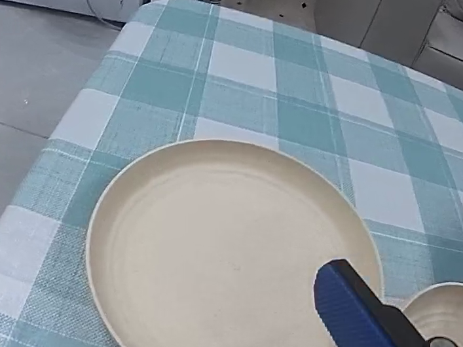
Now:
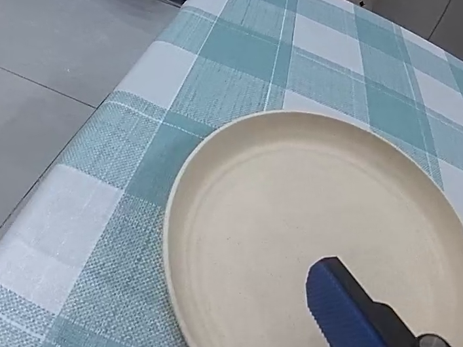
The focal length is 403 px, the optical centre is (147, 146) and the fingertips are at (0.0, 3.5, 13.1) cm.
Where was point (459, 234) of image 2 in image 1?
[356, 226]
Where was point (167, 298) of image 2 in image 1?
[93, 300]
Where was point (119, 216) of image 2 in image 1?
[58, 241]
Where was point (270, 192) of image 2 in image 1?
[180, 209]
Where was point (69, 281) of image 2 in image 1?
[24, 293]
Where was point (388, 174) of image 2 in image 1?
[291, 183]
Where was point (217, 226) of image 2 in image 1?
[134, 242]
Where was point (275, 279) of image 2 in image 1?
[188, 279]
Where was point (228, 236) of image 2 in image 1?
[145, 248]
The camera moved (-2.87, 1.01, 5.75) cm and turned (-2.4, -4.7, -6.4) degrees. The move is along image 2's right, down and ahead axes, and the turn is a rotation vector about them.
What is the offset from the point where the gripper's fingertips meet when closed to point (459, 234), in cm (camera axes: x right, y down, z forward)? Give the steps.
In image 1: (356, 226)
Lens distortion: too large to triangulate
Estimated depth ≈ 19.2 cm
Right of the camera ≈ 19.6 cm
Down from the camera ≈ 5.5 cm
From the fingertips = (right, down, depth) - fingertips = (19.6, 5.5, 19.2) - (0.0, 3.5, 13.1) = (19.6, 2.0, 6.1) cm
If I closed now, would that point be between the fingertips? no
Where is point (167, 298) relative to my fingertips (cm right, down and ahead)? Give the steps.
In image 1: (93, 300)
Lens distortion: too large to triangulate
Estimated depth ≈ 17.5 cm
Right of the camera ≈ 1.0 cm
Down from the camera ≈ 7.0 cm
From the fingertips = (right, down, depth) - fingertips = (1.0, 7.0, 17.5) - (0.0, 3.5, 13.1) = (1.0, 3.5, 4.4) cm
If I closed now, would that point be between the fingertips? no
